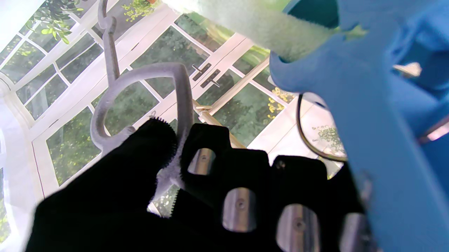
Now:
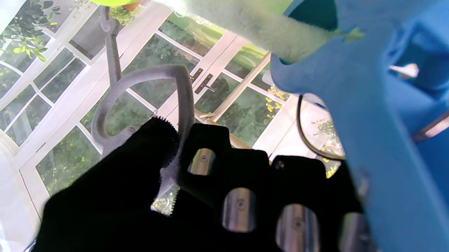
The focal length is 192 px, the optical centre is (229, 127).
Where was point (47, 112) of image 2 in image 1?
[63, 91]
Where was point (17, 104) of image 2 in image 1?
[38, 81]
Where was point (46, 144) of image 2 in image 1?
[58, 121]
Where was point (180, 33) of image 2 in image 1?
[195, 27]
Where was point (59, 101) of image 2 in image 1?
[75, 82]
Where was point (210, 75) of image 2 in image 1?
[217, 71]
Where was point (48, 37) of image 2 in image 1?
[74, 21]
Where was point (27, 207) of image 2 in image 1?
[33, 176]
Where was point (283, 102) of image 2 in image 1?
[286, 104]
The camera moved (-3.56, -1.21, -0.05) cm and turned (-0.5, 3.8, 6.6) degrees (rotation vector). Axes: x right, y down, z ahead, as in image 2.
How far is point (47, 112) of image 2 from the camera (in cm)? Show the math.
Same point in image 1: (63, 91)
Lens distortion: small
Without the rotation = (63, 91) rotated by (0.5, -3.8, -6.6) degrees = (36, 108)
Shift in x = 36 − 47 = -11 px
Pixels from centre = 36 − 229 = -193 px
Depth = (focal length × move right − pixels from centre × move ahead) ÷ shift = (192 × (-3.56) − (-193) × (-0.05)) ÷ (-11) = (-683.52 − 9.65) ÷ (-11) = -693.17 ÷ (-11) = 63.0 cm
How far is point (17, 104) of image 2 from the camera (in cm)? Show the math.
Same point in image 1: (38, 81)
Lens distortion: too large to triangulate
Estimated depth ≈ 67.4 cm
